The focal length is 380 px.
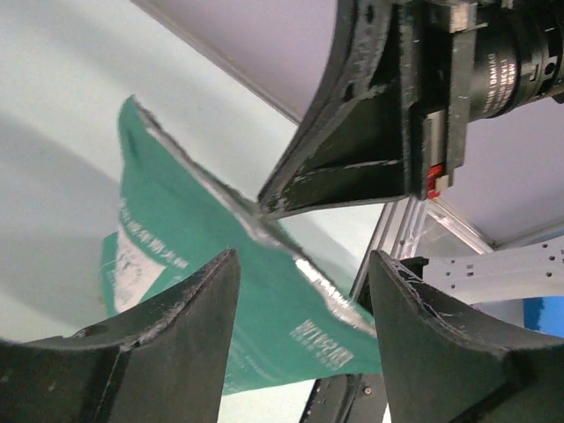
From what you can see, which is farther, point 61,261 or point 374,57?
point 61,261

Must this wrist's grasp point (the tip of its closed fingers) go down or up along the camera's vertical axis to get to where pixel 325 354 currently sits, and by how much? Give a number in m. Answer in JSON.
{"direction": "down", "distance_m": 0.071}

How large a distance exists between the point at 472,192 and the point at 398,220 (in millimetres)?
174

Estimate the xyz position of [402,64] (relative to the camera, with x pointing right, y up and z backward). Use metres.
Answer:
(0.052, 0.063, -0.160)

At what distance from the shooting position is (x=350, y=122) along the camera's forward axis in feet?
0.611

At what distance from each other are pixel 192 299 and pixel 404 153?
0.134m

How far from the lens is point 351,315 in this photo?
0.691ft

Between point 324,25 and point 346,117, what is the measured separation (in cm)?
53.2

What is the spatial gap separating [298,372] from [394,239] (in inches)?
20.37

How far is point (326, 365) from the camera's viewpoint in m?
0.238

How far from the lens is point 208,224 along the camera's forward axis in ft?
0.714

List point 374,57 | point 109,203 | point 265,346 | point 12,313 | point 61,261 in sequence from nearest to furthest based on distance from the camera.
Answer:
point 374,57
point 265,346
point 12,313
point 61,261
point 109,203

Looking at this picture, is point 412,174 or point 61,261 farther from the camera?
point 61,261

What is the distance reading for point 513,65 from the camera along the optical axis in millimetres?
172

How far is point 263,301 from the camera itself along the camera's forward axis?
0.751ft

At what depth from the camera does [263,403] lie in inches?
20.07

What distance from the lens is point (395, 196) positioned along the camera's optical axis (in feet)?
0.668

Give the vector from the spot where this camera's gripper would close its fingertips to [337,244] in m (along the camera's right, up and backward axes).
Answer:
(0.091, -0.040, -0.512)

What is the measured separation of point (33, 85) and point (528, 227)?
92.2 cm

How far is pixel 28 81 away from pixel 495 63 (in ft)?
1.996

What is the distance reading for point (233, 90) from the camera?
70.3cm

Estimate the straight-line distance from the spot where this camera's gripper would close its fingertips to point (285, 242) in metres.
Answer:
0.057

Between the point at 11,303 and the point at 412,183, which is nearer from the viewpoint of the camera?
the point at 412,183

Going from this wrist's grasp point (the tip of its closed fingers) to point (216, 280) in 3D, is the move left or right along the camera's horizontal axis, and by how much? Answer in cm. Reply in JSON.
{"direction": "left", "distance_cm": 2.6}

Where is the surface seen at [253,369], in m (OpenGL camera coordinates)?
(-0.019, -0.107, -0.257)

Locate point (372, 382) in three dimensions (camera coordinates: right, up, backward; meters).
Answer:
(0.141, -0.266, -0.576)

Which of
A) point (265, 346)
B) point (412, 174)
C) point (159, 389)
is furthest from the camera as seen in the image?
point (265, 346)
